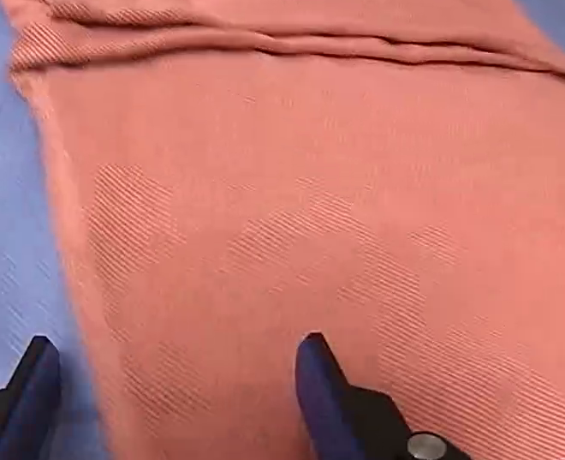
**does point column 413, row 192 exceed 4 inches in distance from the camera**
yes

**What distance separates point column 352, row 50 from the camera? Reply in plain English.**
Along the camera's viewing axis, point column 352, row 50 is 24.4 centimeters out.

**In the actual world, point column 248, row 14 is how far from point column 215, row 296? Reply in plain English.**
The Euclidean distance from point column 248, row 14 to point column 215, row 296 measures 15.5 centimeters.

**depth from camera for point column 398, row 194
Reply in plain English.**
Point column 398, row 194 appears at a camera distance of 18.8 centimeters.

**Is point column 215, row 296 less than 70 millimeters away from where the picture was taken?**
no

